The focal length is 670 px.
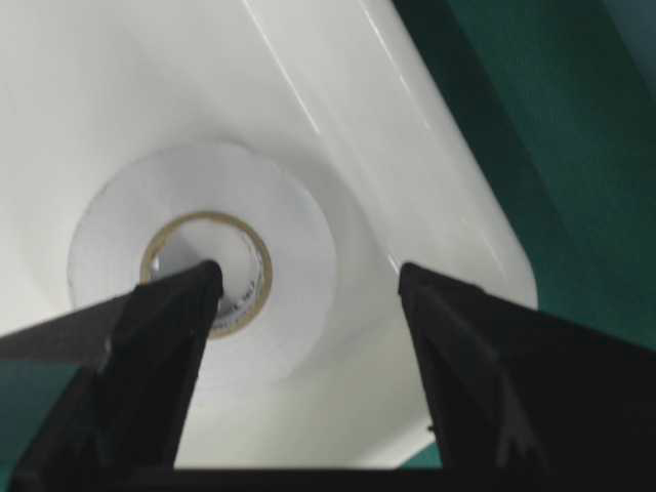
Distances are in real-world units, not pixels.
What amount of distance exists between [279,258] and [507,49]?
0.356 ft

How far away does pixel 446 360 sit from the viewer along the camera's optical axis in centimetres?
12.1

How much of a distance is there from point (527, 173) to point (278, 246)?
94 mm

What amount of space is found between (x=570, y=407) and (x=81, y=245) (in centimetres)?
14.7

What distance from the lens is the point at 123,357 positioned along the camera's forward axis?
0.314 ft

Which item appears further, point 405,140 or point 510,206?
point 510,206

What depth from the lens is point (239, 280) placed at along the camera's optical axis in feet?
0.69

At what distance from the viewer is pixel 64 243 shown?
0.20 metres

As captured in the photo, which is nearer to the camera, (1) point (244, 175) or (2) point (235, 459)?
(1) point (244, 175)

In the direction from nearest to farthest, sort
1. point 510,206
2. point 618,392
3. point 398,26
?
point 618,392
point 398,26
point 510,206

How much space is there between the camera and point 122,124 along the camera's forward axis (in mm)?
203

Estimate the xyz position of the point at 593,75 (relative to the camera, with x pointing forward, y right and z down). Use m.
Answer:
(0.235, 0.095, -0.064)

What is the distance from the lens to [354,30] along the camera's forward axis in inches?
7.34

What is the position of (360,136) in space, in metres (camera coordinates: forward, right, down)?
(0.209, 0.011, -0.037)

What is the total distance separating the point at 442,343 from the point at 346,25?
0.345 feet

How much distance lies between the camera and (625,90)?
238 mm

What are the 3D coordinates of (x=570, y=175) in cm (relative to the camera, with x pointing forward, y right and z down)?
(23.5, 8.7, -2.8)

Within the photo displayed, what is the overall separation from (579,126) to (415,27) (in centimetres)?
6.8

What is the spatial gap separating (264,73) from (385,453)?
0.12 metres

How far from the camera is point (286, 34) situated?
209mm

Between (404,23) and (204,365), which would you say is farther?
(404,23)

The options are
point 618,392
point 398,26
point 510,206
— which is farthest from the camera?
point 510,206

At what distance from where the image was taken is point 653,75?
0.24m
